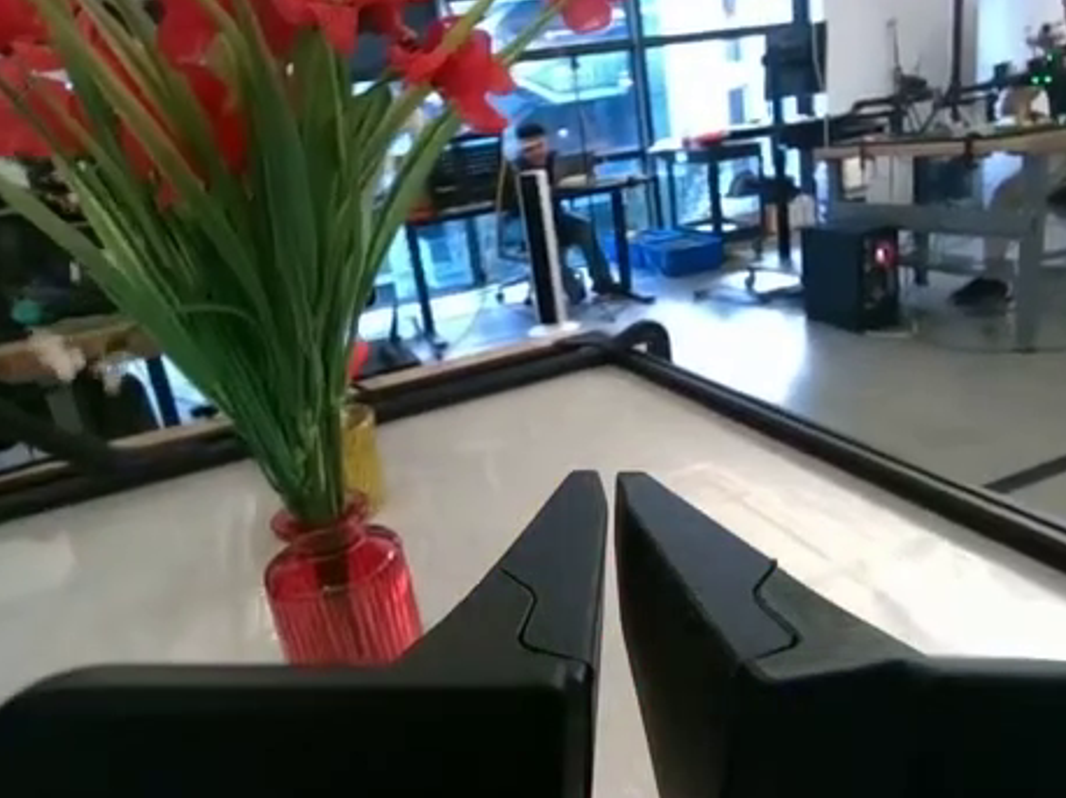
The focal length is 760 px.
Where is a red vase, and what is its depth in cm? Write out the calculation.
Location: (343, 596)
Endpoints: (266, 588), (413, 588)
Span in the image = 413 − 266 = 147 px
Actual span ≈ 5.2 cm
Depth = focal length × actual span ÷ span in the image = 760 × 5.2 ÷ 147 = 26.9 cm
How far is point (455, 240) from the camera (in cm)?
488.3
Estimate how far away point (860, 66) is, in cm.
432.4
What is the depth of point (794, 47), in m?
4.27
